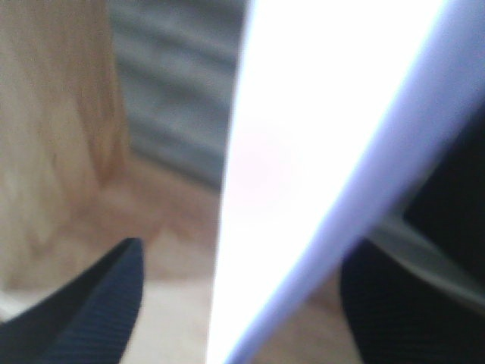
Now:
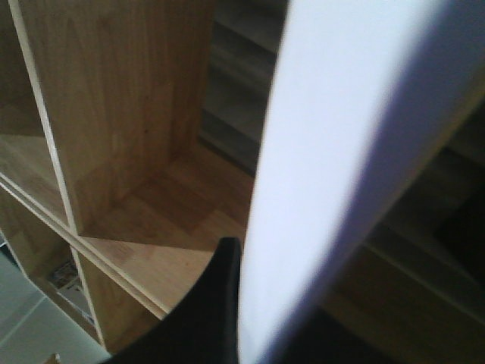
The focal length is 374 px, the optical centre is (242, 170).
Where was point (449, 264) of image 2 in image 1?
[429, 239]
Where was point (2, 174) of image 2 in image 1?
out of view
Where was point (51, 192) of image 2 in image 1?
out of view
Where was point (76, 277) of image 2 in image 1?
hidden
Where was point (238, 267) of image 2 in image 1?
on the gripper
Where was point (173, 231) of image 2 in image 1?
hidden
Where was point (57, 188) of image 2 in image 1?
out of view
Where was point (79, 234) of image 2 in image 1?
[2, 292]
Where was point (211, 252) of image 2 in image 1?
[161, 282]
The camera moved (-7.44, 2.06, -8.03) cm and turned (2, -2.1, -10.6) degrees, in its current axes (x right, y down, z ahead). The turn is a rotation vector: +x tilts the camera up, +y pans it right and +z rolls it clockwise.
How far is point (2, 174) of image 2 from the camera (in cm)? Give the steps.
Same point in image 1: out of view, so can't triangulate
Estimated depth ≈ 64.9 cm
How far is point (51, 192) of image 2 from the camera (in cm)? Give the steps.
Same point in image 1: out of view, so can't triangulate
Estimated depth ≈ 63.9 cm
